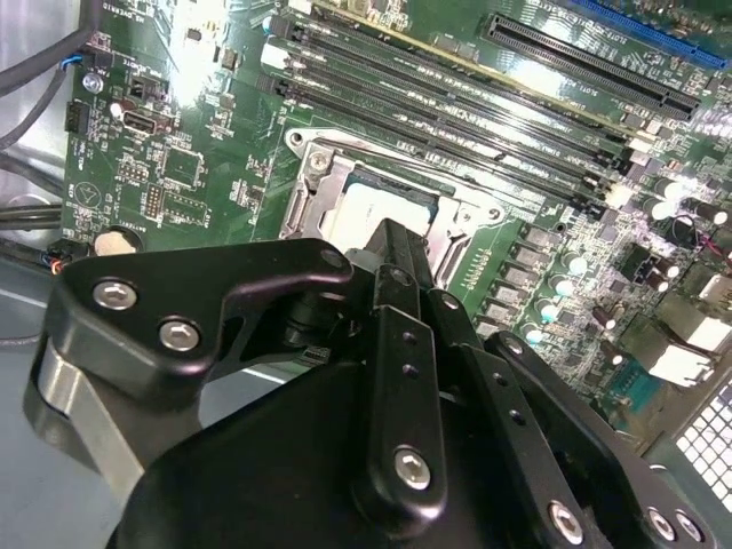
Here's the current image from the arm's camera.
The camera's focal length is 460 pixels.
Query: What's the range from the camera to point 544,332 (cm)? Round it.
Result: 23 cm
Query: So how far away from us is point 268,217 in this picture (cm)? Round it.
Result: 21 cm
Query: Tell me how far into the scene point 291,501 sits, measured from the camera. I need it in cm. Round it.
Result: 6 cm
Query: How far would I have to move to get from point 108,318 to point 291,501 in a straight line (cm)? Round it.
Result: 4 cm
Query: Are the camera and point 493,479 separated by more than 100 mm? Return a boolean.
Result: false
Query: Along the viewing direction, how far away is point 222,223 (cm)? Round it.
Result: 21 cm
